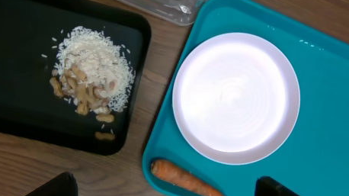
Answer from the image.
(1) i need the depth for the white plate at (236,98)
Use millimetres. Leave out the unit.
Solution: 371
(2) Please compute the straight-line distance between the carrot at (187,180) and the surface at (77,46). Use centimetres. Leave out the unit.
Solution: 24.1
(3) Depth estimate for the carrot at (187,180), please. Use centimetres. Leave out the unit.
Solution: 34.5
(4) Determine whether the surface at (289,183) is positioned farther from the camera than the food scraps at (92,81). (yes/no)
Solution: Yes
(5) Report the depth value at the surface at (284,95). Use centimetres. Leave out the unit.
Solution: 37.1
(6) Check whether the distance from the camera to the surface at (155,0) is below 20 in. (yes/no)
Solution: Yes
